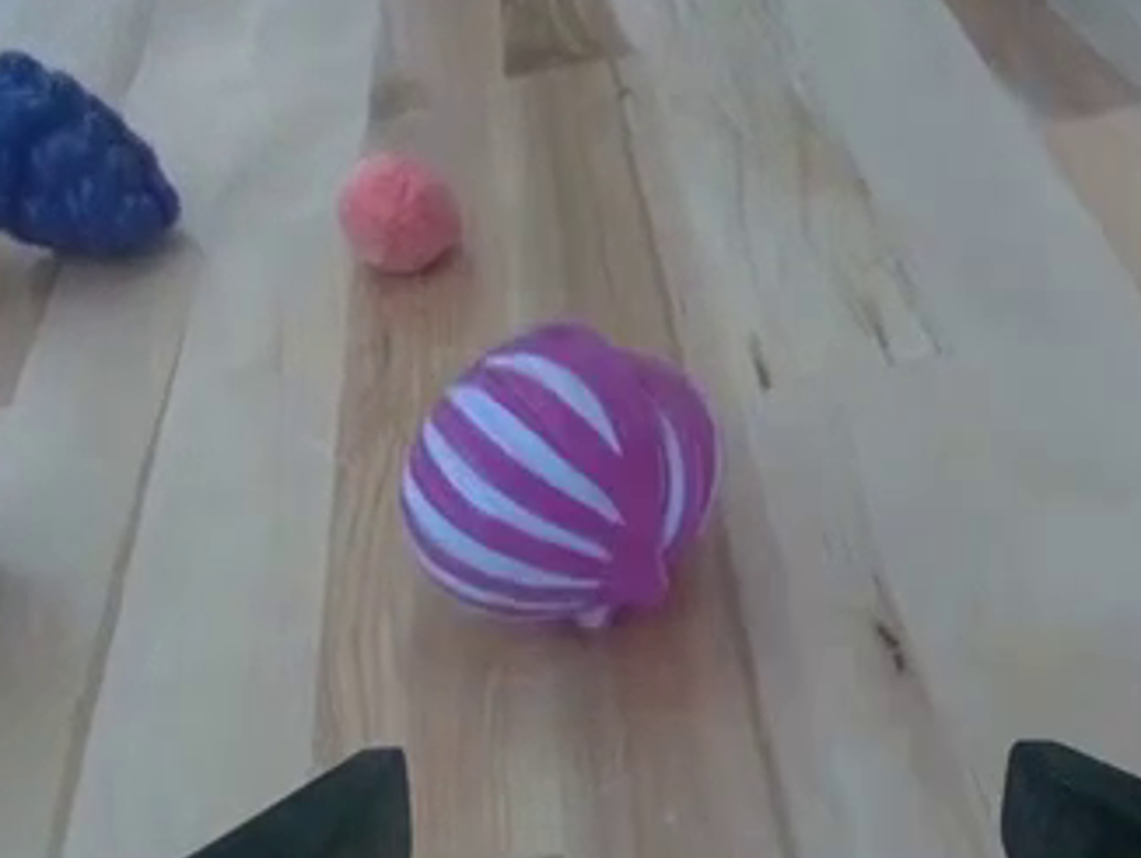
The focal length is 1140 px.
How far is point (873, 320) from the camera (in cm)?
24.7
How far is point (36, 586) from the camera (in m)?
0.237
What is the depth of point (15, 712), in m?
0.216
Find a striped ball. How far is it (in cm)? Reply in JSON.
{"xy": [554, 481], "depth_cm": 17.4}
